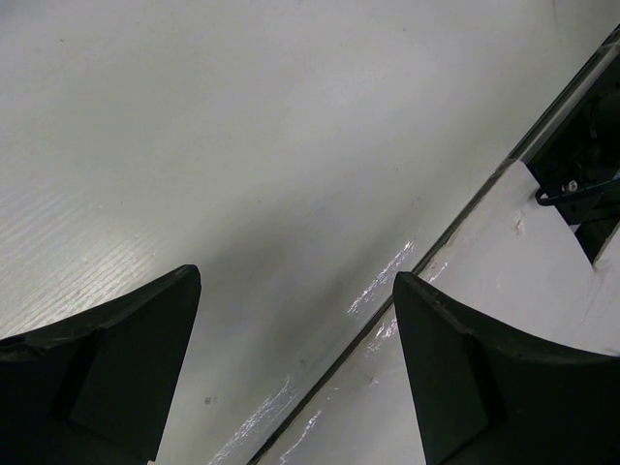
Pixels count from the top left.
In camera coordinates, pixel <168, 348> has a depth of 119 millimeters.
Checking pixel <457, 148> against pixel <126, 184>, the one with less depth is pixel <126, 184>.
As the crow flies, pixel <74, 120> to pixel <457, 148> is 269 millimeters.
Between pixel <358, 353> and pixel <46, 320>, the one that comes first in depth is pixel <46, 320>.
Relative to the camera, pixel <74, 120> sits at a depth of 216 millimeters.
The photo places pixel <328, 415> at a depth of 245 millimeters.
